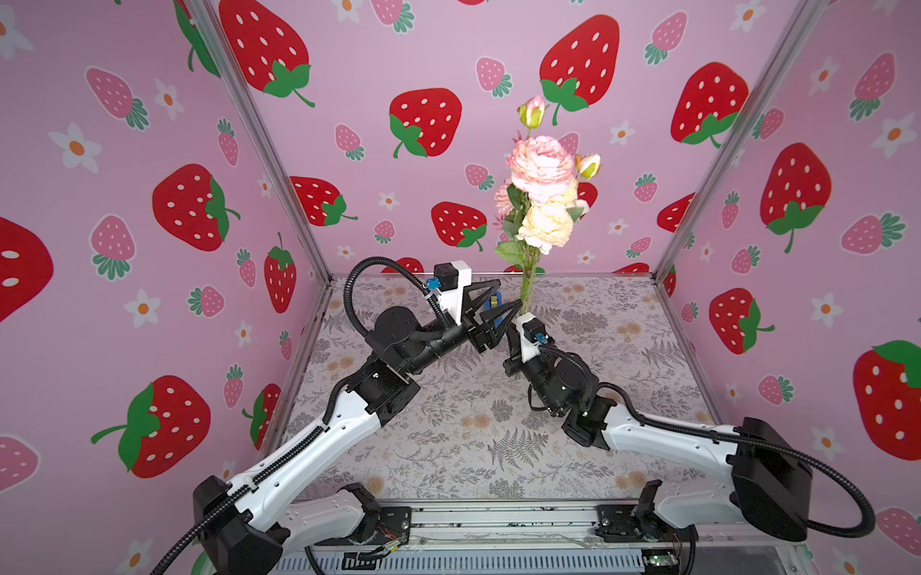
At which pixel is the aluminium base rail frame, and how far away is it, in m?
(395, 537), 0.718 m
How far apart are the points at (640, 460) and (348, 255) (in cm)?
106.2
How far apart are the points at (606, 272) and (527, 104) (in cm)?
98.2
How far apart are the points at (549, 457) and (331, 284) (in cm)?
90.0
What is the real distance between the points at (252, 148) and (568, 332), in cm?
99.1
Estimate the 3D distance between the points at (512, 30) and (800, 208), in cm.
70.6
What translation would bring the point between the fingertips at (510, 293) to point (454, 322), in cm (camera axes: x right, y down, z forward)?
-9.0, 4.6, -4.0
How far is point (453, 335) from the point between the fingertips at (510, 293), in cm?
12.0
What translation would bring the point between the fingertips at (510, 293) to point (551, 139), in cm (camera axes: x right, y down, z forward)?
3.0, -17.1, -16.8
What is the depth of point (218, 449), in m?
0.687
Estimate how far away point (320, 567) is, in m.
0.707
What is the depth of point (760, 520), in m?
0.441
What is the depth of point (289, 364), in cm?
104.9
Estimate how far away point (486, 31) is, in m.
0.737
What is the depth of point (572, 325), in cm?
110.2
